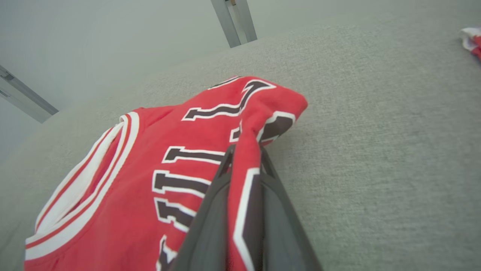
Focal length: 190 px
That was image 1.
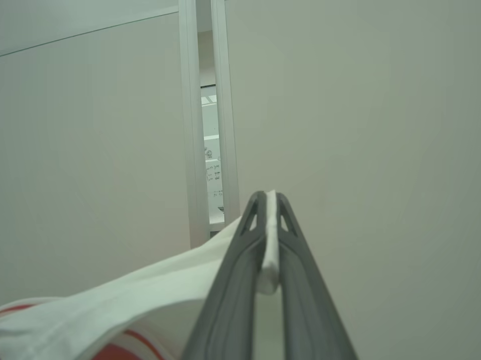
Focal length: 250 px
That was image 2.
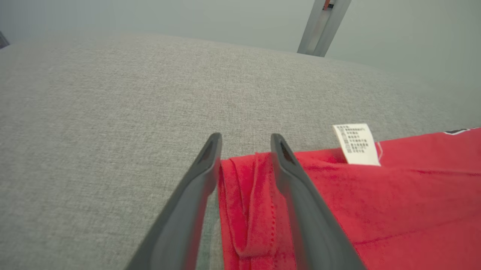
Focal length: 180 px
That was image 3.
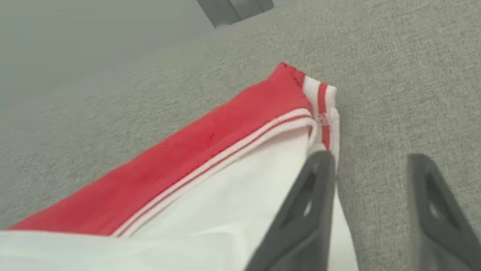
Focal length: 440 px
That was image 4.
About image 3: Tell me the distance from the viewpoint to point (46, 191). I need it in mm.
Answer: 107 mm
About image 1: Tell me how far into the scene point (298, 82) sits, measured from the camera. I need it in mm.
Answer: 185 mm
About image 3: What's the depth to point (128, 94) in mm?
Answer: 173 mm
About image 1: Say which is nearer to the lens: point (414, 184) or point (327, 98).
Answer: Point (414, 184)
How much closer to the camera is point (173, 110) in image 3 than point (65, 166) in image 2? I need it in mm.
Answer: 408 mm
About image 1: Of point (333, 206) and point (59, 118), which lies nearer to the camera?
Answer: Point (333, 206)
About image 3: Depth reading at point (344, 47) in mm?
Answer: 580 mm
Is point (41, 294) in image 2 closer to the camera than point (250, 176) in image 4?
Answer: No
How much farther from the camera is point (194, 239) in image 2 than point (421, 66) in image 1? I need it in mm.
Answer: 345 mm
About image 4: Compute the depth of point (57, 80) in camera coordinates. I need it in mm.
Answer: 744 mm
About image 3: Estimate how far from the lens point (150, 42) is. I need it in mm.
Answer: 256 mm
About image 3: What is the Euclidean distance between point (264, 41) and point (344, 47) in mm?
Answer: 259 mm
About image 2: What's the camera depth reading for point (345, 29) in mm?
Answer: 488 mm
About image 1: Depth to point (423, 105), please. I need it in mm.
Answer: 125 mm
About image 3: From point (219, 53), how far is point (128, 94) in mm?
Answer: 137 mm
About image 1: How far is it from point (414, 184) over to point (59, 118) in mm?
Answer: 620 mm
